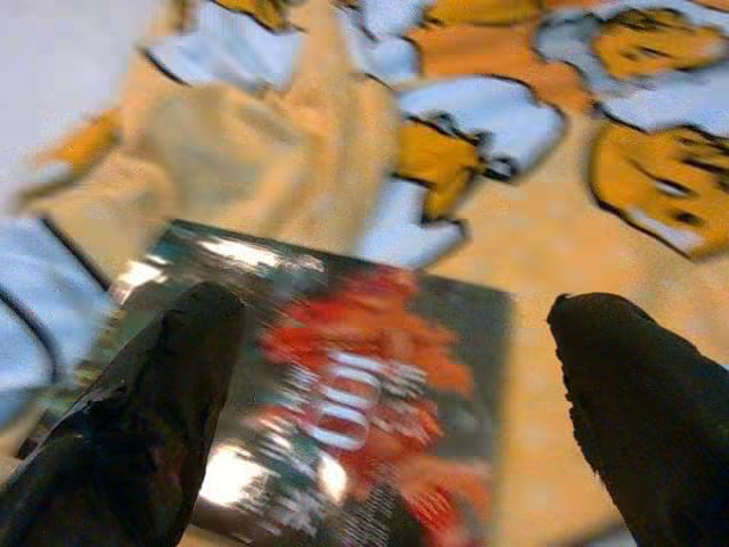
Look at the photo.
From this vantage point, how far off is the book at [343, 411]?
I'd say 19.9 cm.
The surface at [500, 458] or the surface at [465, 202], which one's closer?
The closer one is the surface at [500, 458].
If you measured from the camera, would the surface at [166, 38] or the surface at [179, 127] be closer?
The closer one is the surface at [179, 127].
Am I right that the surface at [613, 439] is closer to the camera than the surface at [338, 189], or not? (yes/no)
Yes.
What is the depth value of the surface at [434, 352]?
21.4 cm.
How far are the surface at [465, 202] and the surface at [166, 38] from each other?
~26.3 cm
